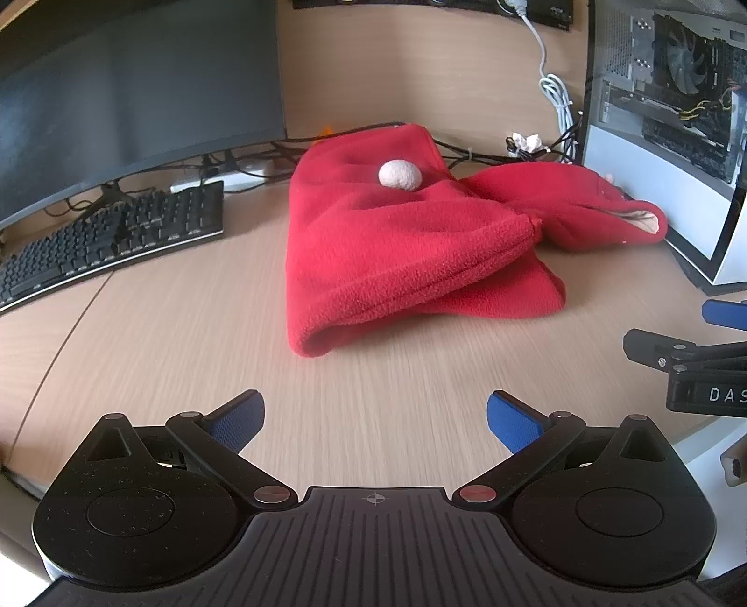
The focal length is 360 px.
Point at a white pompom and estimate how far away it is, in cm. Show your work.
Position in the image: (400, 174)
Opposite edges: (378, 170), (422, 178)
Span in pixels = sqrt((422 - 378)**2 + (178 - 170)**2) = 45 px
True span ~ 4.5 cm
Distance = focal length * true span / span in pixels = 360 * 4.5 / 45 = 36.0 cm
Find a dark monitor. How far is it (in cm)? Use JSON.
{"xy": [130, 94], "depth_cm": 31.2}
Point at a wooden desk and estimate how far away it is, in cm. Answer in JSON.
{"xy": [186, 336], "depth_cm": 25.0}
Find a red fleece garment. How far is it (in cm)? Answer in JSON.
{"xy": [397, 247], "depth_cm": 22.4}
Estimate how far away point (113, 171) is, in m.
0.362
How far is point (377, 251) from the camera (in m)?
0.226
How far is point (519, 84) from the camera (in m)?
0.460
